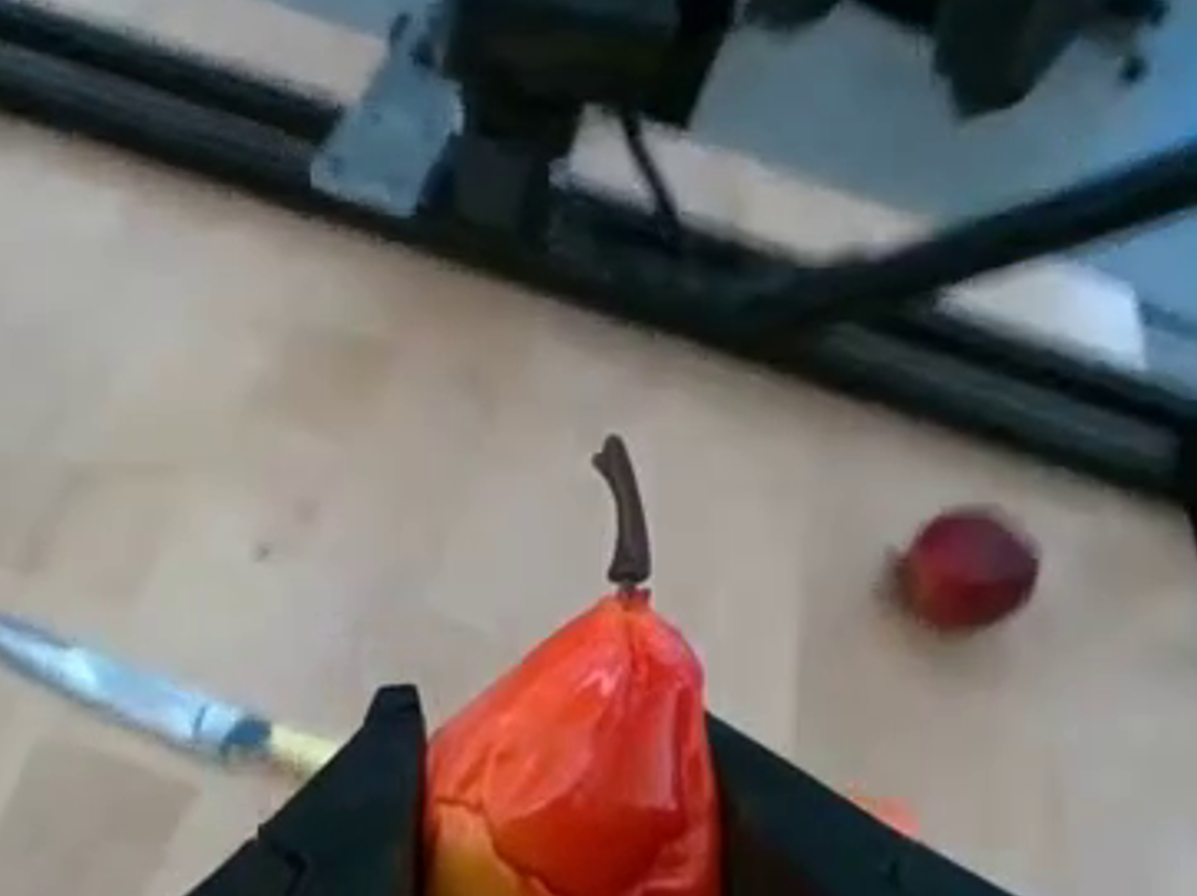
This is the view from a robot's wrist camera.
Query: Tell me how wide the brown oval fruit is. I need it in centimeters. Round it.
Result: about 5 cm
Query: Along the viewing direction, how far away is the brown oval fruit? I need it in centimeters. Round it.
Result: about 40 cm
